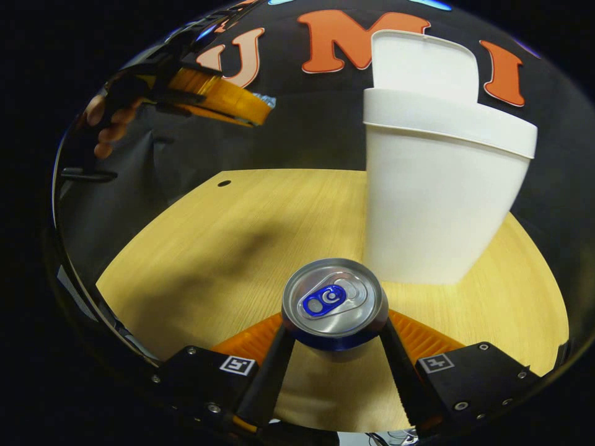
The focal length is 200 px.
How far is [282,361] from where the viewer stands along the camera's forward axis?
8.9 centimetres

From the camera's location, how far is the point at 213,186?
59.9 cm

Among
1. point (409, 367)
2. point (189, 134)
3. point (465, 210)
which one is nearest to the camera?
point (409, 367)

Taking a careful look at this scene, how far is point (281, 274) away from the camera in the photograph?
26.9 cm

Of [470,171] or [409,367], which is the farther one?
[470,171]

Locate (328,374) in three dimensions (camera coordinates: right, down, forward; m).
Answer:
(0.021, 0.169, 0.139)

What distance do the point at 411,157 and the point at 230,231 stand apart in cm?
34.0

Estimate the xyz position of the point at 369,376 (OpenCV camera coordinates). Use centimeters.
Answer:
(5.9, 17.0, 12.6)

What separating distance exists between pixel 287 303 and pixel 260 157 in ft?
2.188

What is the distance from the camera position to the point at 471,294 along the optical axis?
0.168m

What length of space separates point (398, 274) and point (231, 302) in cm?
22.3

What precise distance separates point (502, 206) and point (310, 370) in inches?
10.48

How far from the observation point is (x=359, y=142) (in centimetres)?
51.4

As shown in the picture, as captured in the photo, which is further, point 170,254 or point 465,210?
point 170,254

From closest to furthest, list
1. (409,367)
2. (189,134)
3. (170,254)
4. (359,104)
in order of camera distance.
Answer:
(409,367)
(170,254)
(359,104)
(189,134)

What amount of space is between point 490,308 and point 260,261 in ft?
1.126

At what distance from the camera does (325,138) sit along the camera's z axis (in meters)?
0.545

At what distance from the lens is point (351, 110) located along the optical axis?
44.6cm

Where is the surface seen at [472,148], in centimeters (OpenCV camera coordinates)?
(13.3, -7.1, 10.0)

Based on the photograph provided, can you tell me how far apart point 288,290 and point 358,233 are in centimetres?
23.0

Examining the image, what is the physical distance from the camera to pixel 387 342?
0.302 feet

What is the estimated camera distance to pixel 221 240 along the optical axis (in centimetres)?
35.6

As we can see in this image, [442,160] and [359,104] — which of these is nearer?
[442,160]
